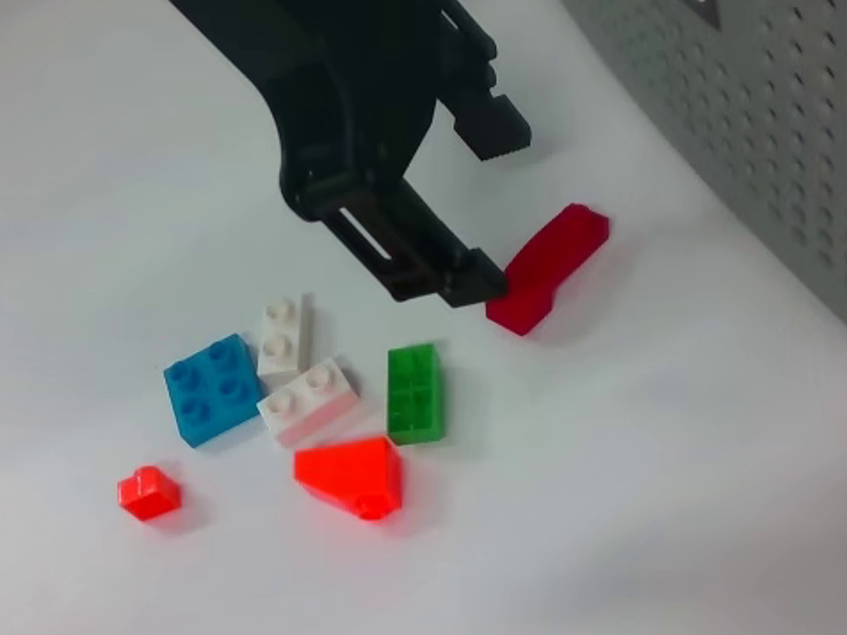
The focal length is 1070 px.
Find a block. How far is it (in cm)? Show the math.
Position in the image: (550, 265)
Opposite edges: (500, 325), (590, 210)
Size in pixels = √((590 − 500)² + (325 − 210)²) = 146 px
True size ≈ 4.9 cm
Depth = focal length × true size ÷ size in pixels = 1070 × 4.9 ÷ 146 = 35.9 cm
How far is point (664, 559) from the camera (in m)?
0.301
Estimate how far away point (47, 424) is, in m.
0.415
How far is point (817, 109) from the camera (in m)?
0.245
